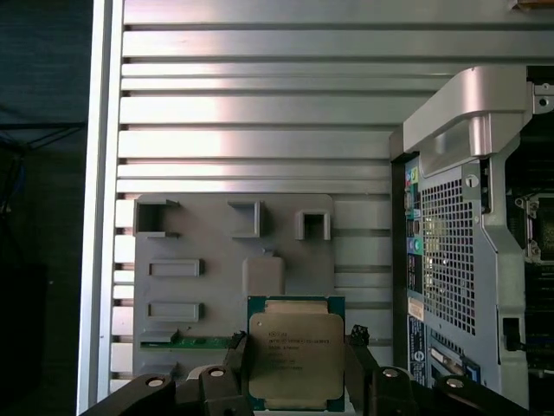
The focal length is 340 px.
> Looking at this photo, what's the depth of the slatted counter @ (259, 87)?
Roughly 39.2 cm from the viewpoint.
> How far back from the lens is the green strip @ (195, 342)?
35.5 cm from the camera.
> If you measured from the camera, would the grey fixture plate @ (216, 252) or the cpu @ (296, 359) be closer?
The cpu is in front.
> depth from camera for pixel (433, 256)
Roughly 29.8 cm.
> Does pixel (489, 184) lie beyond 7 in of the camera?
yep
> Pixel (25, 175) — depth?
Roughly 126.1 cm.
